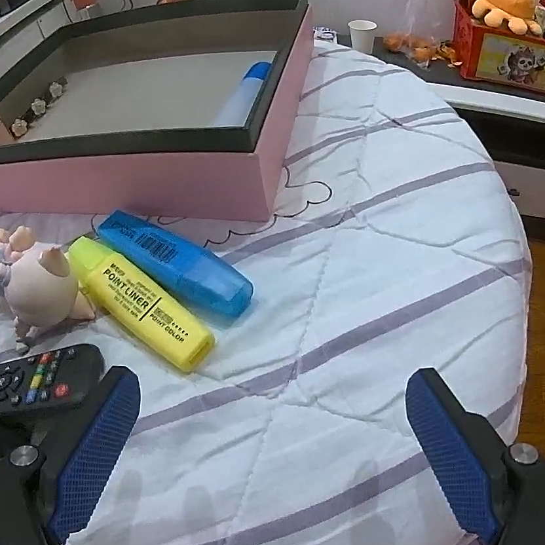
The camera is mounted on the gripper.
Relative to where the black remote @ [50, 382] is, is the pink box @ [133, 69] farther from the lens or closer to it? Answer: Farther.
The gripper's maximum opening is 4cm. Is the yellow highlighter @ [112, 281] narrow enough to go between the fingers? Answer: Yes.
If someone slid the black remote @ [50, 382] over to the yellow highlighter @ [112, 281], would it travel up or down in the frame? Answer: Up.
Would carrying the yellow highlighter @ [112, 281] to the pink box @ [133, 69] move it farther from the camera or closer to the camera? Answer: Farther.
Relative to where the yellow highlighter @ [112, 281] is in the frame, is the pink box @ [133, 69] up or down? Answer: Up.
